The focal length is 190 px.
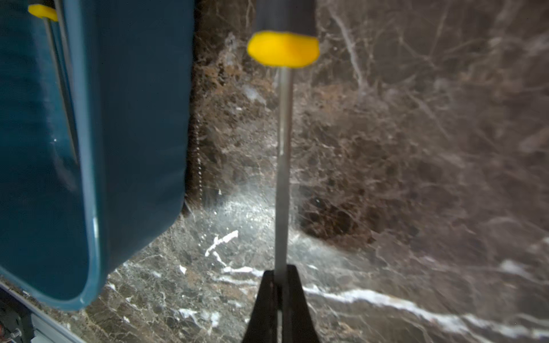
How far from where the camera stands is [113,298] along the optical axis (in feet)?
0.673

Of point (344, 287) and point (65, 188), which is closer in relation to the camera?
point (344, 287)

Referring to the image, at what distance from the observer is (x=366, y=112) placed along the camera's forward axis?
96 mm

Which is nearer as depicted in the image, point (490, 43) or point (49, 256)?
point (490, 43)

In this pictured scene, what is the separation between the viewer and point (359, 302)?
0.389ft

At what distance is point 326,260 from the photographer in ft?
0.392

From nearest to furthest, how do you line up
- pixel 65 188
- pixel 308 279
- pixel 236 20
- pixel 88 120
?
pixel 88 120 < pixel 236 20 < pixel 308 279 < pixel 65 188

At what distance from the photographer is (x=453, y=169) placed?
90 millimetres

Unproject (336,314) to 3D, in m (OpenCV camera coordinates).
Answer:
(0.042, 0.087, 0.125)

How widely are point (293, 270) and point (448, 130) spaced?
0.094 metres

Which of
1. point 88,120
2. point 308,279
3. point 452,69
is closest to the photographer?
point 88,120

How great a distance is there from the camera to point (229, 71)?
0.372 ft

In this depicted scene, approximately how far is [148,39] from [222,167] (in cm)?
7.1

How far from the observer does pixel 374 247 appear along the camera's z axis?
0.357 ft

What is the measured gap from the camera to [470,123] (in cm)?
8.5

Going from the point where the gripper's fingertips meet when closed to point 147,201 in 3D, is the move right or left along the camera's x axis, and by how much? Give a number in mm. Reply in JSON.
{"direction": "left", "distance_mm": 68}

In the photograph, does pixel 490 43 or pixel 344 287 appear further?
pixel 344 287

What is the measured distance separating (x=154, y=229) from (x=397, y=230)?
0.443 ft

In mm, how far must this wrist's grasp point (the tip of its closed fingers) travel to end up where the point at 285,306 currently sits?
23

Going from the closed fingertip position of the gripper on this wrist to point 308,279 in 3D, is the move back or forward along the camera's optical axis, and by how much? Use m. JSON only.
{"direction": "forward", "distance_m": 0.032}

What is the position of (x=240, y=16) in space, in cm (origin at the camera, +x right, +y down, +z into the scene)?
(-1.7, -7.9, 10.5)

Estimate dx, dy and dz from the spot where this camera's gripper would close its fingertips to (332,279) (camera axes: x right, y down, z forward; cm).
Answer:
(3.3, 1.2, 2.7)

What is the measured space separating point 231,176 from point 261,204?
1.04 inches

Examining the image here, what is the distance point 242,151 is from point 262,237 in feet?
0.184

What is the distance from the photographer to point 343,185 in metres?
0.107

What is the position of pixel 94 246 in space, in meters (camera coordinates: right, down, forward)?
(-0.070, 0.027, 0.075)
